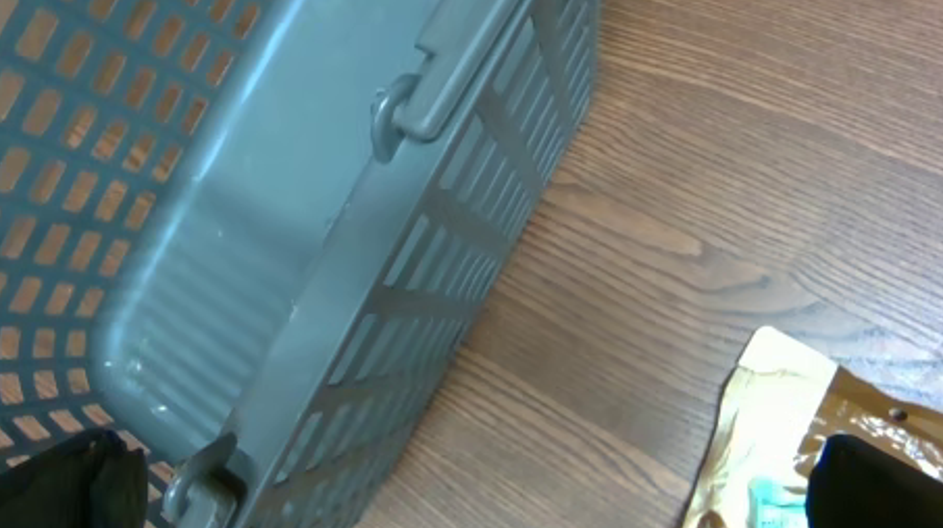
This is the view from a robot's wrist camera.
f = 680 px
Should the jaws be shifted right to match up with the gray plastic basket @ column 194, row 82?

No

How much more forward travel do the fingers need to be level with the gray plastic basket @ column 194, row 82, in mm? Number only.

364

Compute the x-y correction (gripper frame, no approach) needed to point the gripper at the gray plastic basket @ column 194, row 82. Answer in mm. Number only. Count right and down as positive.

(-172, 32)

